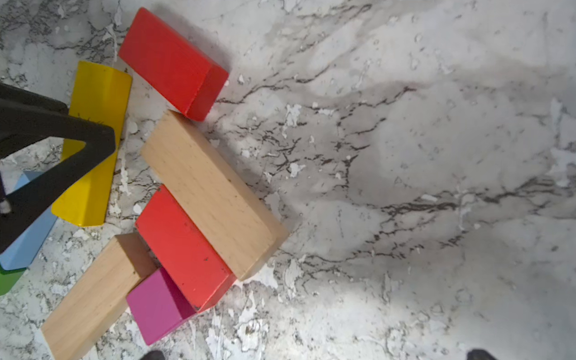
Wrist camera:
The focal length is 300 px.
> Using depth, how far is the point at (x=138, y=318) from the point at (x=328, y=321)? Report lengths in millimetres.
106
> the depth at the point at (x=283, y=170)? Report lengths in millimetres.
157
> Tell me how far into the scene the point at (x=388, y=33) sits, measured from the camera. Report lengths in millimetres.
140
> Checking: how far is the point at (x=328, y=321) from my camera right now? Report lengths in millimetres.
144
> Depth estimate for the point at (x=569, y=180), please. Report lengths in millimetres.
110
